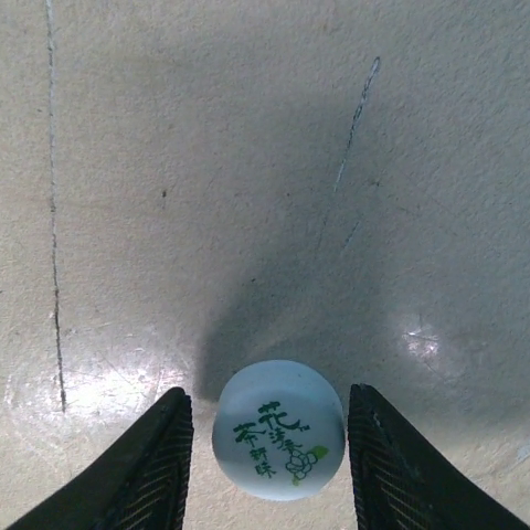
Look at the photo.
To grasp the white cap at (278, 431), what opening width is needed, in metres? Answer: 0.029 metres
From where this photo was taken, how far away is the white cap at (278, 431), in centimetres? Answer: 9.2 centimetres
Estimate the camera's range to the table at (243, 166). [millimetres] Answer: 91 millimetres
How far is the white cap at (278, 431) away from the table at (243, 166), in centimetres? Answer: 5.7 centimetres
